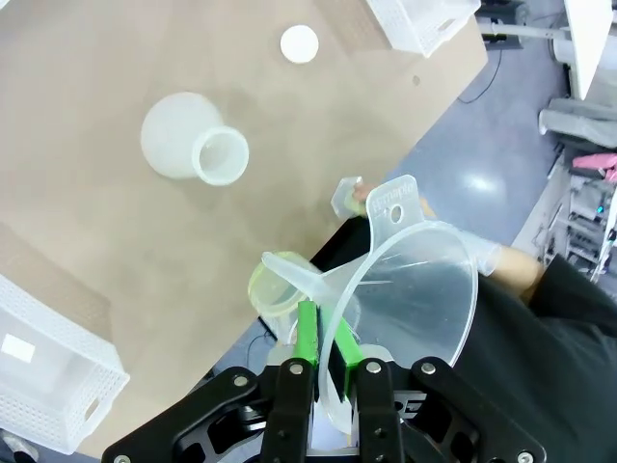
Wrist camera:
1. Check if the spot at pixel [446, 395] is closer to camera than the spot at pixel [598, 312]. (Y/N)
Y
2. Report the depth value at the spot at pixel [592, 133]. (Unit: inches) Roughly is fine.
The distance from the camera to the spot at pixel [592, 133] comes out to 88 inches.
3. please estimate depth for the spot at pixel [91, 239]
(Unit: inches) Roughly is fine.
The spot at pixel [91, 239] is at a depth of 15 inches.
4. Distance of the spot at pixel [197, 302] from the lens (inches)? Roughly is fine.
Measured from the camera, the spot at pixel [197, 302] is 20 inches away.
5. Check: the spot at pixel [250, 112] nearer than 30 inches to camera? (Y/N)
Y
